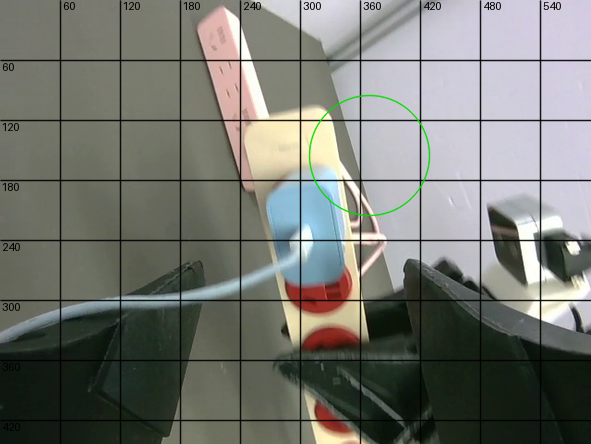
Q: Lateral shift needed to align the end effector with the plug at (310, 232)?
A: right 0.3 cm
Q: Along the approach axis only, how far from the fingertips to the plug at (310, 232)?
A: ~0.6 cm
